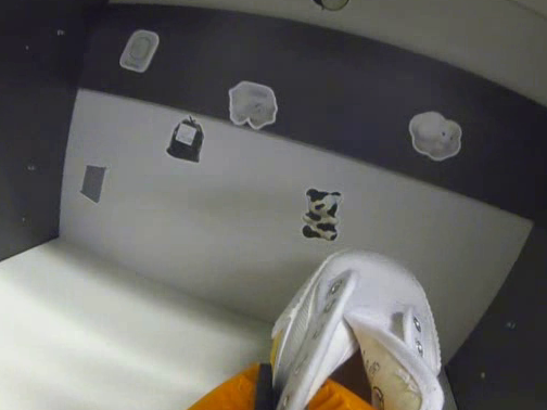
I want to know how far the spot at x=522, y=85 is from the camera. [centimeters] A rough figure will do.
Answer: approx. 24 centimeters
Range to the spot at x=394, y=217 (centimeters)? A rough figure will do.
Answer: approx. 30 centimeters
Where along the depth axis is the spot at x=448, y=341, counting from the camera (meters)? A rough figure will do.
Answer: approx. 0.31 meters
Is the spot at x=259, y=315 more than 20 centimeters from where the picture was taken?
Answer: yes
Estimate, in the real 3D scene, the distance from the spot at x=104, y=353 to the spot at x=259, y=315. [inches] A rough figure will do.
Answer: approx. 7 inches
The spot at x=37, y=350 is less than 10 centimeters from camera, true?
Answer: no
